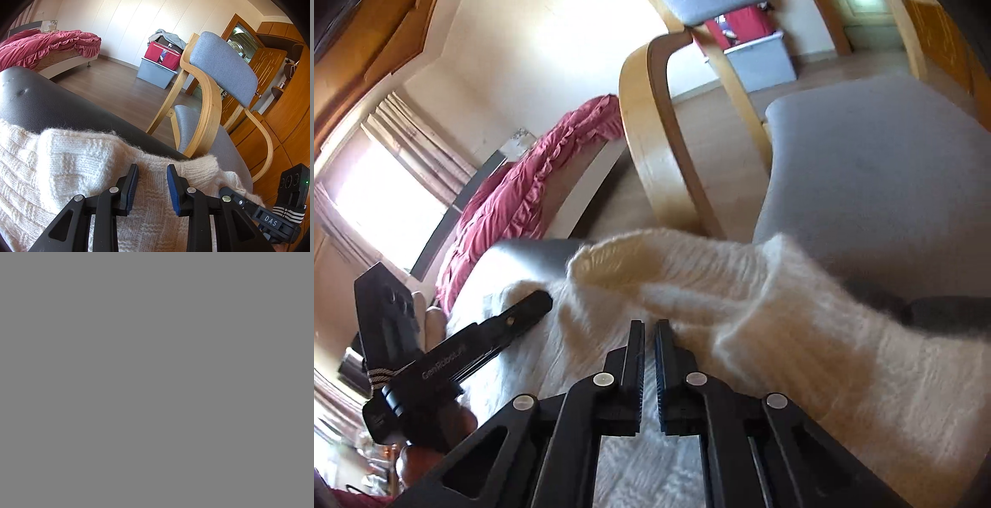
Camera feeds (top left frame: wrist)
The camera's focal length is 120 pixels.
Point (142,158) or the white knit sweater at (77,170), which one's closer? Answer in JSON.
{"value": "white knit sweater at (77,170)"}

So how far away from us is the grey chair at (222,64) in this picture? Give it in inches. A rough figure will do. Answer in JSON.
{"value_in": 16}

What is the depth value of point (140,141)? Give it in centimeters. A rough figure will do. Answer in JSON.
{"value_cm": 18}

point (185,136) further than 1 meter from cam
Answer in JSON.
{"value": false}

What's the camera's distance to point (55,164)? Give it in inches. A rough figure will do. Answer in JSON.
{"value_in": 3}

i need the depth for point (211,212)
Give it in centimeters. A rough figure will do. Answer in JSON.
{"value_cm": 6}

